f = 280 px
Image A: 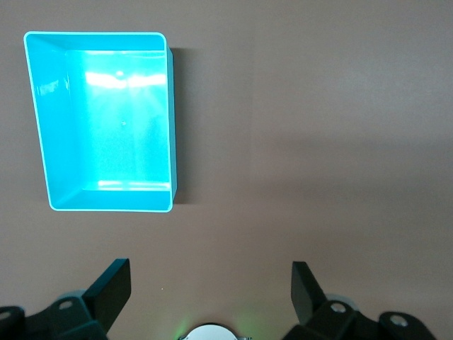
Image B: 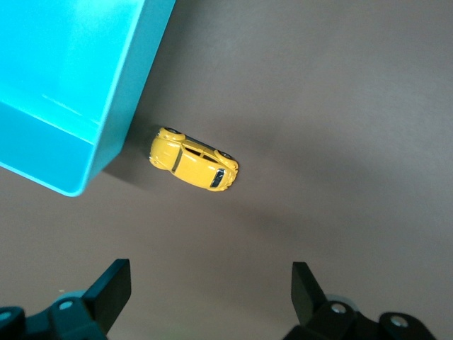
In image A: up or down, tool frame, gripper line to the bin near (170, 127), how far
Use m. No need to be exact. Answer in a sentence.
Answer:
Go 0.12 m up.
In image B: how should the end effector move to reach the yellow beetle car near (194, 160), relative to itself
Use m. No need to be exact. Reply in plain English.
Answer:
Should be 0.03 m to the left, 0.06 m up and 0.15 m forward.
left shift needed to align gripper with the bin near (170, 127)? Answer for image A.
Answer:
Yes.
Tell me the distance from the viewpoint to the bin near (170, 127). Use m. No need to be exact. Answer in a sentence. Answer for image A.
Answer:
It's 0.53 m away.
